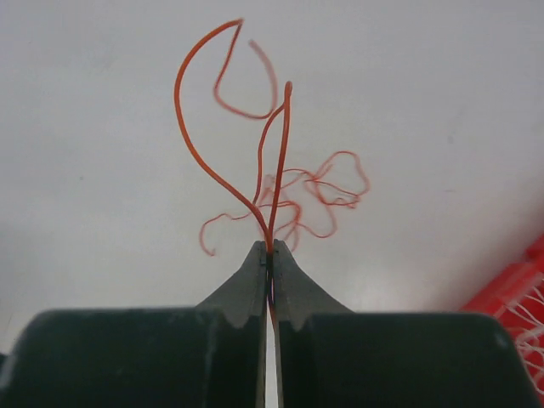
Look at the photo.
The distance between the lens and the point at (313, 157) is 17.9 in.
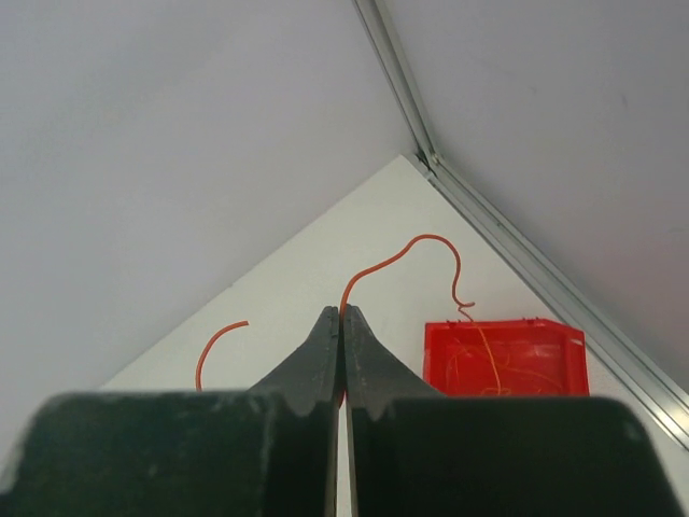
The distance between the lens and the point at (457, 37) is 16.5 in.
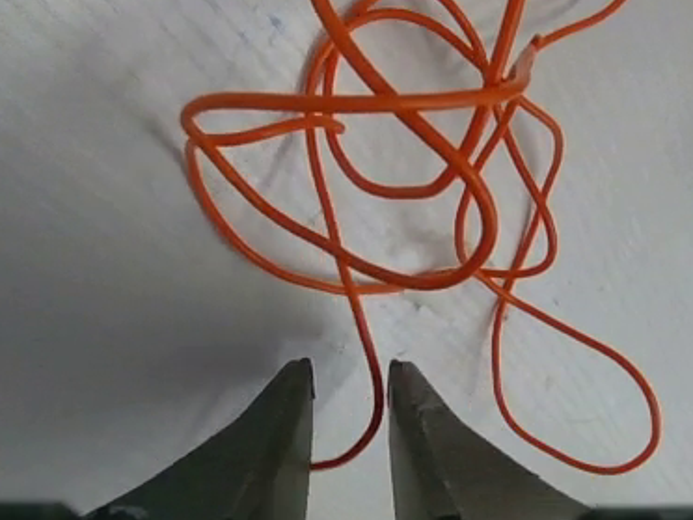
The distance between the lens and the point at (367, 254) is 6.0 in.
